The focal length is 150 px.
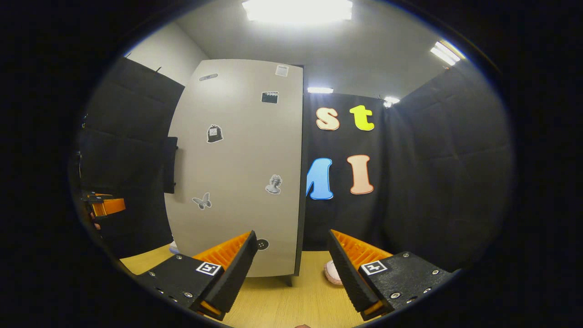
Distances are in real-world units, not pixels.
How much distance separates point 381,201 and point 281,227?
0.82 metres

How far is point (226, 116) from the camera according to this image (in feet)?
0.99

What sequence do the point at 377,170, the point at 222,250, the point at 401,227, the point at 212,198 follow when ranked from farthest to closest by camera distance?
the point at 377,170, the point at 401,227, the point at 212,198, the point at 222,250

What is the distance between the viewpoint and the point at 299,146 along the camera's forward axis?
366 millimetres

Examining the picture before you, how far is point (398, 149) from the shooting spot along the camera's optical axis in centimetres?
81.2

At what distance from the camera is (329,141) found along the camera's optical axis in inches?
39.49

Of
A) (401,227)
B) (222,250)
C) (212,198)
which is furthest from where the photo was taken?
(401,227)

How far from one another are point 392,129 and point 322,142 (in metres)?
0.57

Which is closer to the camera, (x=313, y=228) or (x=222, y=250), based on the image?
(x=222, y=250)

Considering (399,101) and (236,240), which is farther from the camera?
(399,101)

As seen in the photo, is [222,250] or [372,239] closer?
[222,250]

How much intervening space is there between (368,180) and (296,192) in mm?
737

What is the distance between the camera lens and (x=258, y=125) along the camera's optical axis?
1.085ft

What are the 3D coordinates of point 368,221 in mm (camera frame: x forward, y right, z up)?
(839, 517, -419)

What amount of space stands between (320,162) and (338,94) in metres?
0.75

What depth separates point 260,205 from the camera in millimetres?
325

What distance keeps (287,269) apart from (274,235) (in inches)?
6.20

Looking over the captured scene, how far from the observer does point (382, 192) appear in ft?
2.82

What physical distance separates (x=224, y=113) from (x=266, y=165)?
0.17 meters

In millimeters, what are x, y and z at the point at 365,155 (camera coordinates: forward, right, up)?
(940, 516, 99)

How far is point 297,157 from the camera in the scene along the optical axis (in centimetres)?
36.3

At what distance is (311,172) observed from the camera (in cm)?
95.0

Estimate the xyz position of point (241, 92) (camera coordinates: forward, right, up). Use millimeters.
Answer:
(314, -131, 218)
